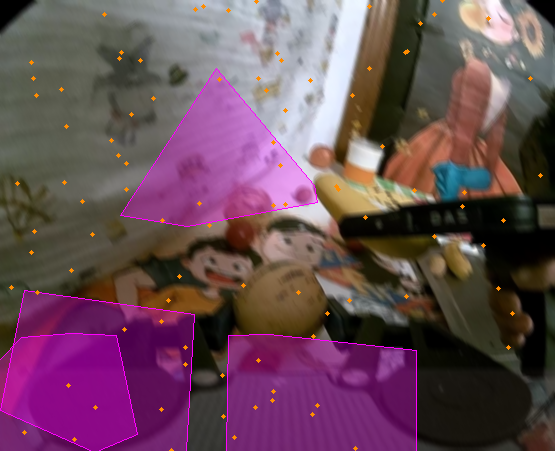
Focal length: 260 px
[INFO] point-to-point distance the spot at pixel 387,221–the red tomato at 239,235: 0.144 m
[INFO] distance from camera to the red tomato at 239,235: 0.251 m
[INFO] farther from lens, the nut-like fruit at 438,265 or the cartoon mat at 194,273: the nut-like fruit
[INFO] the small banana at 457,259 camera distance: 0.307 m
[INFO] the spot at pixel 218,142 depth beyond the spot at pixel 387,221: 0.053 m
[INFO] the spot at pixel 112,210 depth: 0.130 m
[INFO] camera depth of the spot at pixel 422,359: 0.062 m
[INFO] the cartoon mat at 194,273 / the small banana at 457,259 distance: 0.344 m
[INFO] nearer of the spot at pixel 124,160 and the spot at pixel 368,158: the spot at pixel 124,160
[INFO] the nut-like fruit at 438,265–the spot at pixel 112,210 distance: 0.359 m
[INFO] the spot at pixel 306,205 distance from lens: 0.408 m
